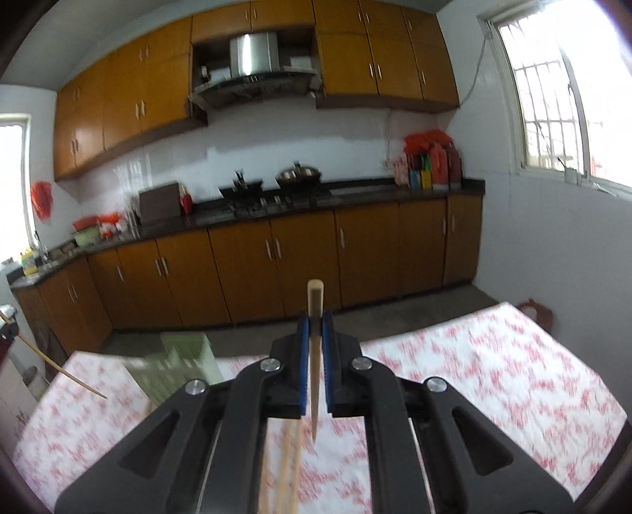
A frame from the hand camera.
Is the green holder at (178,368) at a shallower depth than the spot at (249,146)?
Yes.
How far off is the spot at (382,108) from whoever took this picture? Use metres. Reply in plain English.
Close to 1.71 m.
What's the length of the vector from the green holder at (178,368) to the spot at (253,109)? Use metres. Reply in plain English.
Around 1.93 m.
The spot at (253,109) is how far from the camera? Use metres. Reply in plain English.
About 1.62 m from the camera.
depth of the spot at (220,201)
Use metres. Reply in plain English.
I'd say 1.81 m.
Guess how far the spot at (120,192) is from the lens. Use metres. Reply in plain English.
Its depth is about 1.64 m.
distance camera the spot at (429,189)
Use metres. Reply in plain English.
That's 1.65 m.
